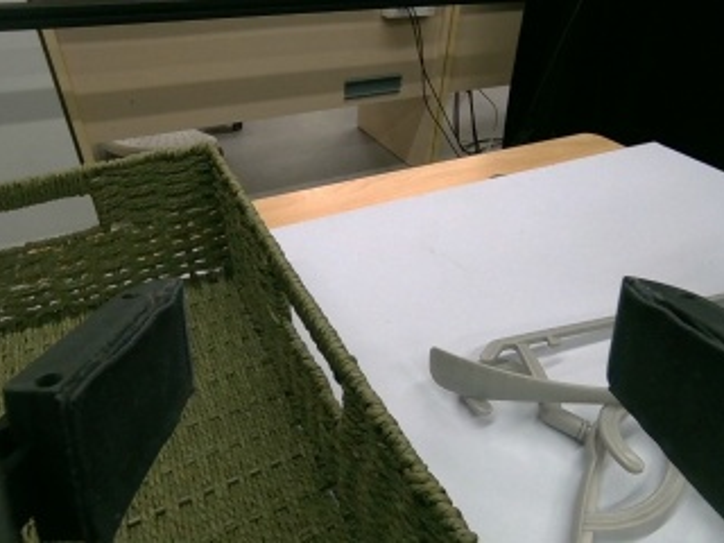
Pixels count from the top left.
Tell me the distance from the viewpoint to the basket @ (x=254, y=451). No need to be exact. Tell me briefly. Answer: The basket @ (x=254, y=451) sits about 0.3 m away.
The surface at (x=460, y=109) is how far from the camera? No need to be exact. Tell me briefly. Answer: The depth is 1.9 m.
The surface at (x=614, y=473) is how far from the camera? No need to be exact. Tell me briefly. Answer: Around 0.3 m.
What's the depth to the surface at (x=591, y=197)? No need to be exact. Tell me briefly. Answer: I'd estimate 0.6 m.
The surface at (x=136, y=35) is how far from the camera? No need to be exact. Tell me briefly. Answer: It's about 1.2 m away.
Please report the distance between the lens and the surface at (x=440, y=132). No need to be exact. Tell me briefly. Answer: Roughly 1.9 m.
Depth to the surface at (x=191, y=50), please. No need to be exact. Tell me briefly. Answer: Roughly 1.3 m from the viewpoint.
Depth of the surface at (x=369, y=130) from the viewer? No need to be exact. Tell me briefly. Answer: It's 2.2 m away.
